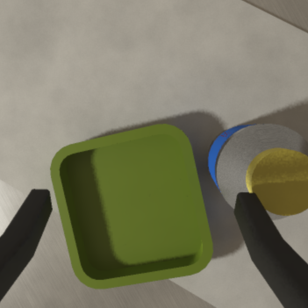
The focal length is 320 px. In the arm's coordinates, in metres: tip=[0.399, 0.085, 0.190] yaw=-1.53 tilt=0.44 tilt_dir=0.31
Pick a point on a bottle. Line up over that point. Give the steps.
Bottle: at (265, 168)
Where the gripper would land: (161, 170)
Offset right in the picture ≈ 0.055 m
Offset up in the picture ≈ 0.016 m
Picture right, in the arm's axes = (cos(yaw), sin(yaw)) = (cos(-1.53), sin(-1.53)) = (0.041, -0.999)
Picture up, in the arm's axes = (-sin(yaw), cos(yaw)) = (0.999, 0.041)
Move = offset right * picture right + offset up * picture up = 0.055 * (0.041, -0.999) + 0.016 * (0.999, 0.041) = (0.018, -0.054) m
New position = tip + move = (0.399, 0.085) + (0.018, -0.054) = (0.417, 0.031) m
Length of the move = sqrt(0.018^2 + (-0.054)^2) = 0.057 m
Lined up already (within 0.02 m)? 0.057 >= 0.02, so no
